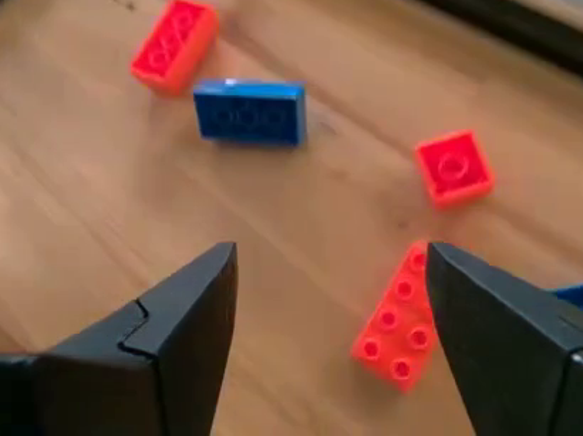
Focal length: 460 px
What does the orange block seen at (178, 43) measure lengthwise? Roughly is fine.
7 cm.
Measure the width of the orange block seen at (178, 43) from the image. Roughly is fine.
4 cm.
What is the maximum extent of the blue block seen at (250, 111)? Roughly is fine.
7 cm.
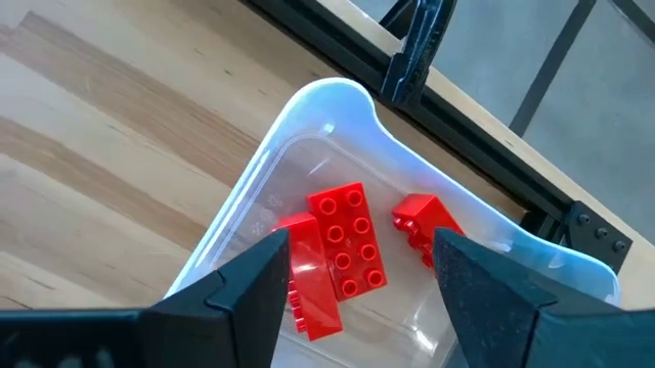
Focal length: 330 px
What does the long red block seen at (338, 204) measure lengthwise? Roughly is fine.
6 cm.
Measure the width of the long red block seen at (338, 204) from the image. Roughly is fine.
3 cm.
